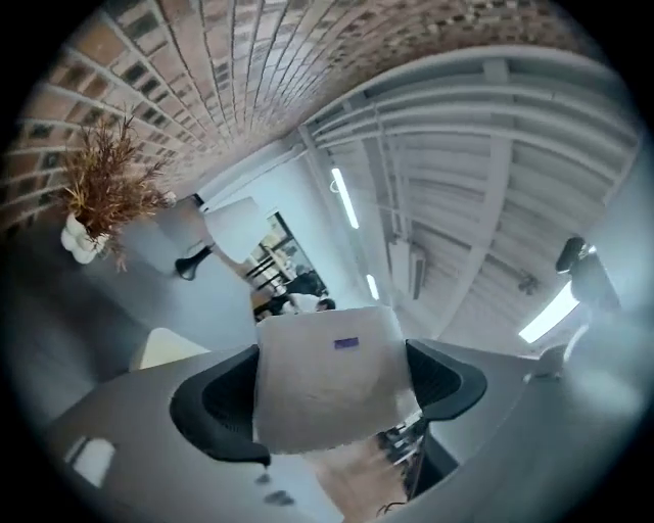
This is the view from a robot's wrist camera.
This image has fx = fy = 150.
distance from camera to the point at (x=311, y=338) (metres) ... 0.08
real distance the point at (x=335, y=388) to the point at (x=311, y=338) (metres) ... 0.03
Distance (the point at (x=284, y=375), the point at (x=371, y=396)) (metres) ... 0.05
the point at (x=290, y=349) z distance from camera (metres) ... 0.08
